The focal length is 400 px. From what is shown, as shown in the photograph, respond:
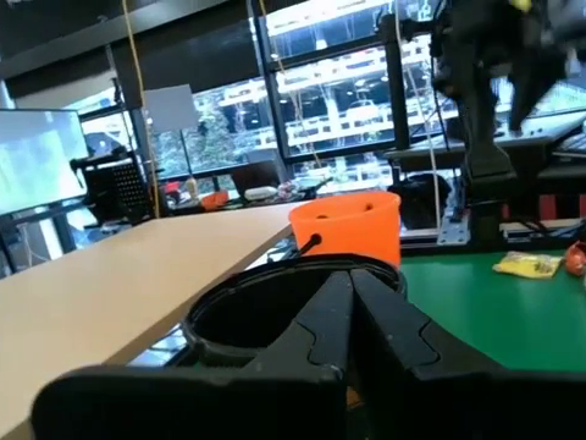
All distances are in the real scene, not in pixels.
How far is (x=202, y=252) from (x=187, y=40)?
3260mm

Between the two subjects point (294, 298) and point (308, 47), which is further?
point (308, 47)

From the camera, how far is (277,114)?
355.4 cm

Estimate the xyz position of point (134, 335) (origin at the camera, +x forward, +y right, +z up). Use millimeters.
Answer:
(551, -220, -161)

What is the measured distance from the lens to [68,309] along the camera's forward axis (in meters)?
0.71

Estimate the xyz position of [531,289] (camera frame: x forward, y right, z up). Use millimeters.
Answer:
(517, 319, -92)

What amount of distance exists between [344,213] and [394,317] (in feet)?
2.08

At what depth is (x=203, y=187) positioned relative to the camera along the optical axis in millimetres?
3111

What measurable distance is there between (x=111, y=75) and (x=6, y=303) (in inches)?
143.47

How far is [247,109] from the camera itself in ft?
11.89

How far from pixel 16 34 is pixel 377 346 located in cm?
522.5

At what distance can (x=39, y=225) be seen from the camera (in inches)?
143.11

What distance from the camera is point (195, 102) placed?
12.244 ft

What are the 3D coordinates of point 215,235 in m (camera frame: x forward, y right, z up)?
(1.086, -0.211, -0.042)

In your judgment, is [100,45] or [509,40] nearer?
[509,40]

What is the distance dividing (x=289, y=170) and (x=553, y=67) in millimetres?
3288

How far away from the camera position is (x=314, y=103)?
11.323 feet

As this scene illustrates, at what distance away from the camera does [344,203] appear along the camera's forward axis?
0.70 meters

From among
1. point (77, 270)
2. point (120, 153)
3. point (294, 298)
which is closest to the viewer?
point (294, 298)

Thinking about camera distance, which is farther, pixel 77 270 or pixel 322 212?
pixel 77 270

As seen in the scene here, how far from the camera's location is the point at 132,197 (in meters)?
2.35

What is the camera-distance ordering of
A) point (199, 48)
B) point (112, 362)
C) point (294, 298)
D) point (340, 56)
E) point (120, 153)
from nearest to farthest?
point (294, 298) < point (112, 362) < point (120, 153) < point (340, 56) < point (199, 48)

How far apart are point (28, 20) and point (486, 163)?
15.854ft
